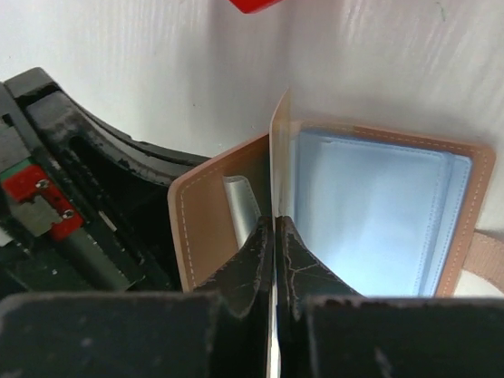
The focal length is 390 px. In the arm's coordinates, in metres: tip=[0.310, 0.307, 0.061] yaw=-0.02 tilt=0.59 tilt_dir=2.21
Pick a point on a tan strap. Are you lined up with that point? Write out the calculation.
Tan strap: at (495, 262)
Where the gripper would land: (316, 171)
Gap right in the picture ≈ 0.087 m
Gap up in the picture ≈ -0.031 m
Picture right, in the arm's axes = (cos(yaw), sin(yaw)) = (cos(-0.02), sin(-0.02)) = (1.000, -0.020)
Picture up, in the arm's axes = (-sin(yaw), cos(yaw)) = (0.020, 1.000)
Move = gap right × picture right + gap up × picture up = 0.087 × (1.000, -0.020) + (-0.031) × (0.020, 1.000) = (0.086, -0.033) m
Goal = tip + move = (0.310, 0.307) + (0.086, -0.033) = (0.396, 0.274) m
Distance to move = √(0.086² + (-0.033)²) = 0.092 m
Lined up (within 0.02 m)? 0.092 ≥ 0.02, so no
